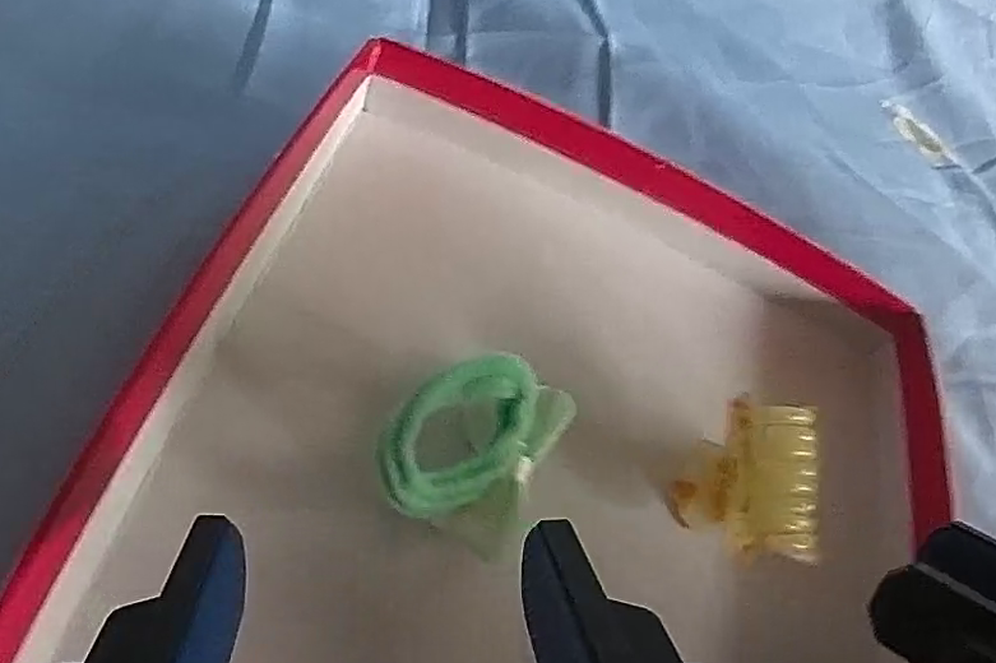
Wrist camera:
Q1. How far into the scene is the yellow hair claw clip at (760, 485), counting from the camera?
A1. 0.176 metres.

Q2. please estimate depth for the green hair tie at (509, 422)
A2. 0.176 metres.

